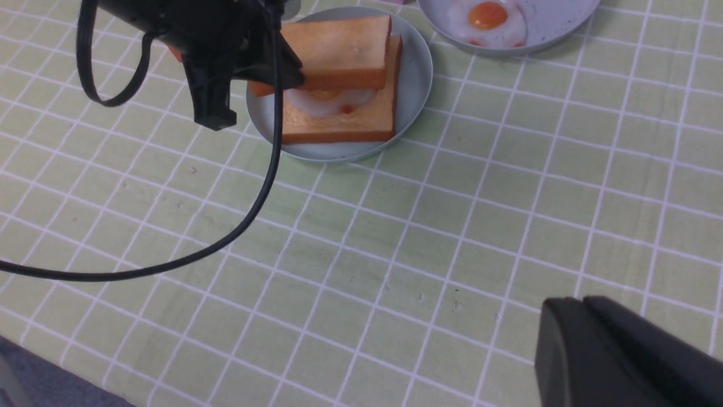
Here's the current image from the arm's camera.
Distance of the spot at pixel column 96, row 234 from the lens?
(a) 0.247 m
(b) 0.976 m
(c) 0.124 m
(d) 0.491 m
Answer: d
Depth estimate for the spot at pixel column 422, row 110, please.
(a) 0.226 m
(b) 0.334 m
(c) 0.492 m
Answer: c
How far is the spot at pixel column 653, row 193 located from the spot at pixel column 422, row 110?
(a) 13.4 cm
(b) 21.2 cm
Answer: b
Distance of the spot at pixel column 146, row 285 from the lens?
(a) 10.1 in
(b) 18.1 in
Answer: b
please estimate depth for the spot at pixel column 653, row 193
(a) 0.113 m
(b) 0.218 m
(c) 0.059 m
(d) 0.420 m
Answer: d
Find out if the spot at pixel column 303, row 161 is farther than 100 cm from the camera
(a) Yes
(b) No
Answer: b
